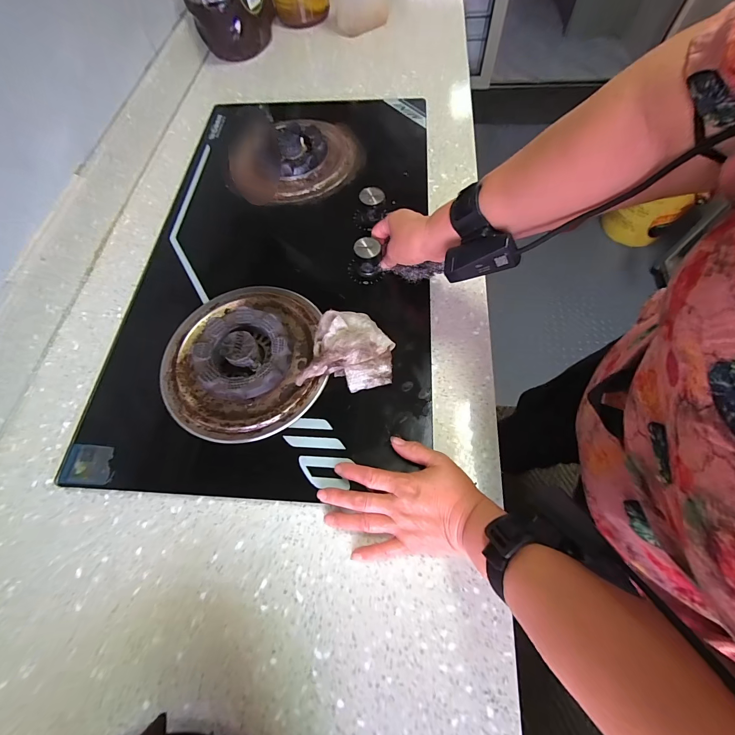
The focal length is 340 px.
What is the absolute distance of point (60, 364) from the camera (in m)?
0.481

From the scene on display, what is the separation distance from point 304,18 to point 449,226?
96.4 cm

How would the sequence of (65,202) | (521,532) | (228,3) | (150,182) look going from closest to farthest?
1. (521,532)
2. (65,202)
3. (150,182)
4. (228,3)

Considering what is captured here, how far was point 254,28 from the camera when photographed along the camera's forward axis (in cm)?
80.8

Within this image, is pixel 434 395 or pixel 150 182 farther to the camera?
pixel 150 182

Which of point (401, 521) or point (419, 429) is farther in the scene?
point (419, 429)

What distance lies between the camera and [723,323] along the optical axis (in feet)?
0.552

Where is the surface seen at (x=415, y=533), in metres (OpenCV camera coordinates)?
(0.047, 0.163, 0.334)

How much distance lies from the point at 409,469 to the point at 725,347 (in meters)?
0.276

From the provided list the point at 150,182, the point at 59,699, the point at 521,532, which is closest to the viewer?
the point at 521,532

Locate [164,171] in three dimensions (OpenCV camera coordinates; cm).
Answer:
(-39.2, -37.9, 65.7)

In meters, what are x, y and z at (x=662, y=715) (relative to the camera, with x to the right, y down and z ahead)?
(0.140, 0.166, 0.162)

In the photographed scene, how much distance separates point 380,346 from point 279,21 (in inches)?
39.98

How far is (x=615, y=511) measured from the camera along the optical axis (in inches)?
12.07

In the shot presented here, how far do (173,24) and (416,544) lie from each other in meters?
1.135

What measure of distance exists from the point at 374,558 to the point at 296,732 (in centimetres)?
15.3

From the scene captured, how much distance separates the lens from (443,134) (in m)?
0.655

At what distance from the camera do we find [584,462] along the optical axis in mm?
353

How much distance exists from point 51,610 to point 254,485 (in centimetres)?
23.1

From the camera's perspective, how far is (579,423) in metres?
0.378

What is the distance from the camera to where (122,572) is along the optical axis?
364 mm

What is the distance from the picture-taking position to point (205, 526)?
37.7cm

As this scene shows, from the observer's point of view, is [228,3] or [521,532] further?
[228,3]
